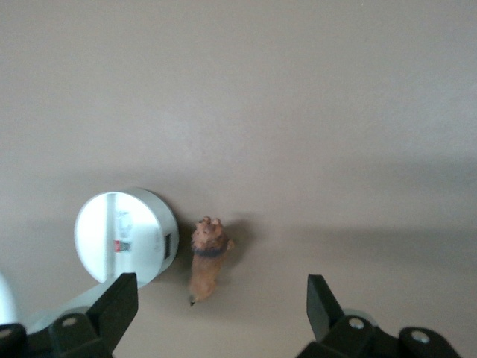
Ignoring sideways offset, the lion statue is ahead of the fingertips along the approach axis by 111 millimeters.
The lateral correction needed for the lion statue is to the left.
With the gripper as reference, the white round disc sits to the left.
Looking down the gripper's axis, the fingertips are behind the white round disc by 176 millimeters.
